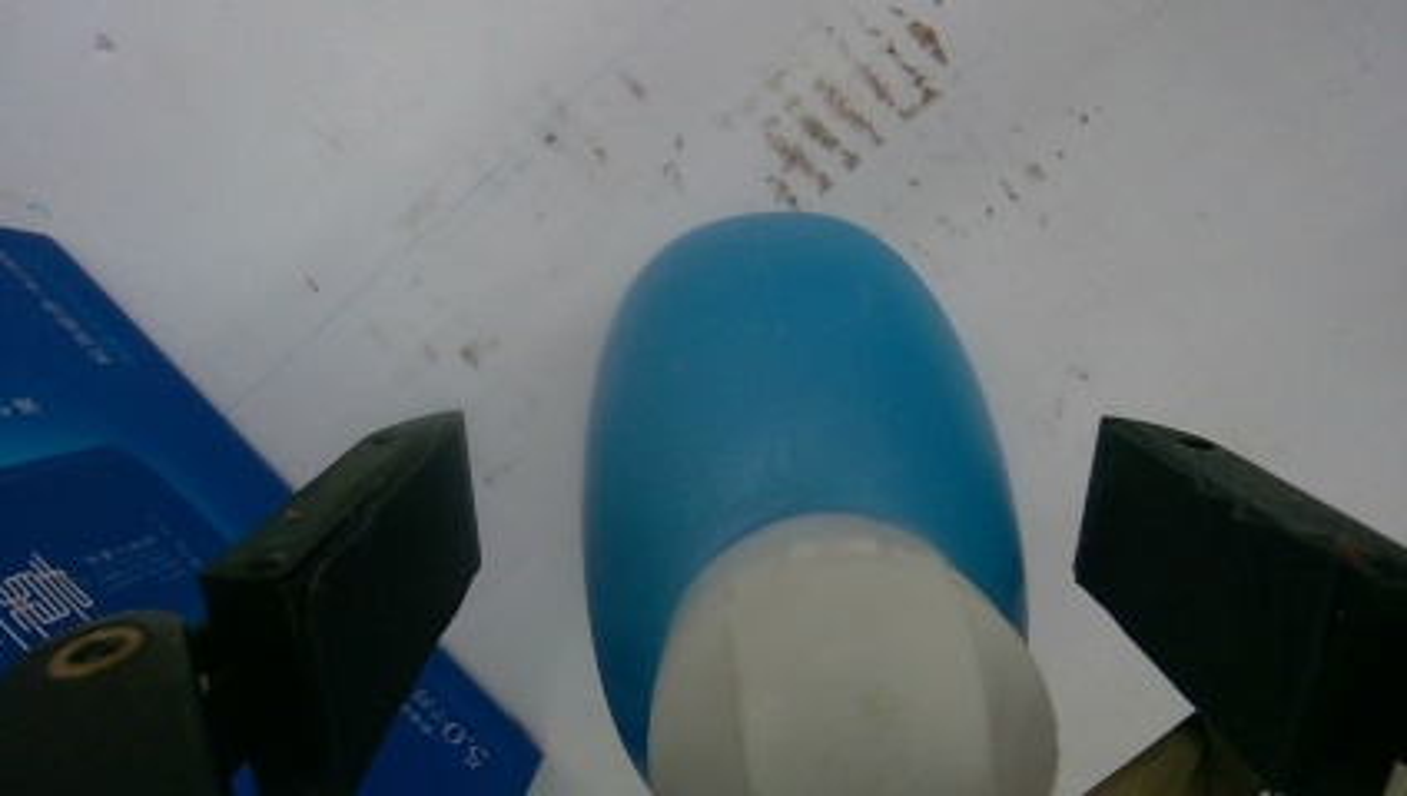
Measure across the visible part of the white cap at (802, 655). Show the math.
True size: about 2.5 cm
Opposite edges: (665, 655), (1030, 655)
Apparent size = 1030 - 665 = 365 px
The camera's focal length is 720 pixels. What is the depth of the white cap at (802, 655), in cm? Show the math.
Distance = focal length * true size / apparent size = 720 * 2.5 / 365 = 4.9 cm
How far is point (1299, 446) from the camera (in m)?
0.24
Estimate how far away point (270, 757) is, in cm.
6.3
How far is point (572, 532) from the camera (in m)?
0.25
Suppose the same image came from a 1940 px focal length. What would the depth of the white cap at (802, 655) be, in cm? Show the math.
Distance = focal length * true size / apparent size = 1940 * 2.5 / 365 = 13.3 cm
